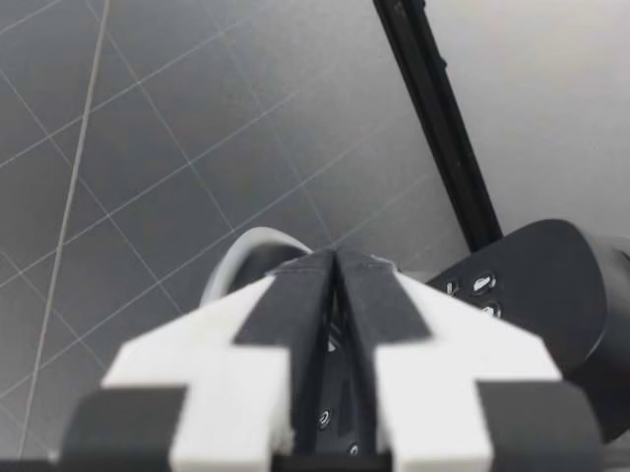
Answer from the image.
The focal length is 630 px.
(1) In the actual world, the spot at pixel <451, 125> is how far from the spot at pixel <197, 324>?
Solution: approximately 33 centimetres
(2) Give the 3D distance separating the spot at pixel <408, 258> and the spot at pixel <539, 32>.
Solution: approximately 16 centimetres
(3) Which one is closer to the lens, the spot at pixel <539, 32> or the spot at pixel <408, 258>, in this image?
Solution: the spot at pixel <539, 32>
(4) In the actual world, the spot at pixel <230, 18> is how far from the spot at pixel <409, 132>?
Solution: approximately 13 centimetres
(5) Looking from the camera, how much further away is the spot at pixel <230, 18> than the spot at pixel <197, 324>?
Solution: approximately 24 centimetres
